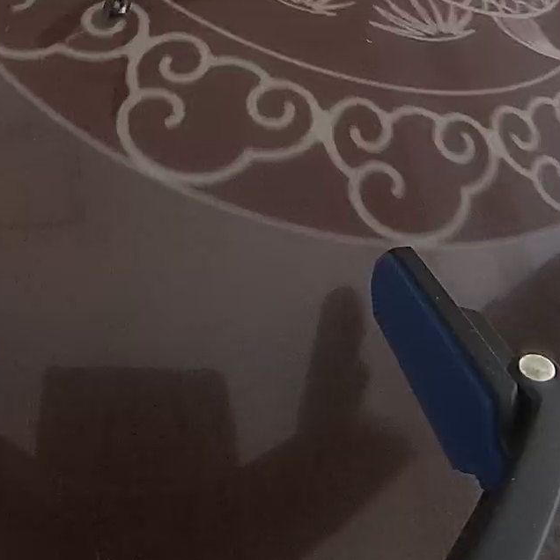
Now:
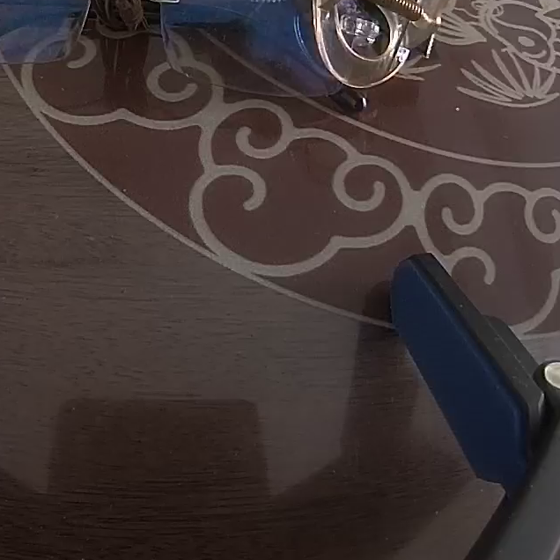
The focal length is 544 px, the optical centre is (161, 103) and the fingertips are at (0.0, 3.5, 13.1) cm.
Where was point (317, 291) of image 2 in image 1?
[230, 196]
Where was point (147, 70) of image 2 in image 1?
[82, 9]
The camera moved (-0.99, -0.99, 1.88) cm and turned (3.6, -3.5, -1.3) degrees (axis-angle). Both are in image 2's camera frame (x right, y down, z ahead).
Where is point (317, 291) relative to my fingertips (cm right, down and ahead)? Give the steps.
In image 1: (230, 196)
Lens distortion: too large to triangulate
Depth by eye ≈ 11.4 cm
Right of the camera ≈ 3.5 cm
Down from the camera ≈ 4.3 cm
Offset = (right, down, depth) − fingertips = (3.5, 4.3, 11.4) − (0.0, 3.5, 13.1) = (3.5, 0.8, -1.7) cm
Is that point where the fingertips would close? maybe
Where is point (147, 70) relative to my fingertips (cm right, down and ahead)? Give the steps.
In image 1: (82, 9)
Lens distortion: small
Without the rotation = (82, 9) rotated by (-3.6, 3.5, 1.3) degrees = (118, 43)
Parallax in x = 118 − 147 = -29 px
Pixels from centre = 118 − 161 = -43 px
Depth = (focal length × move right − pixels from centre × move ahead) ÷ parallax = (544 × (-0.99) − (-43) × 1.88) ÷ (-29) = (-538.56 − (-80.84)) ÷ (-29) = -457.72 ÷ (-29) = 15.8 cm
Right of the camera = (x − centre x) × depth ÷ focal length = (147 − 161) × 15.8 ÷ 544 = -0.4 cm
Down from the camera = (y − centre y) × depth ÷ focal length = (70 − 103) × 15.8 ÷ 544 = -1.0 cm
Offset = (right, down, depth) − fingertips = (-0.4, -1.0, 15.8) − (0.0, 3.5, 13.1) = (-0.4, -4.5, 2.7) cm
Is that point where the fingertips would close? no
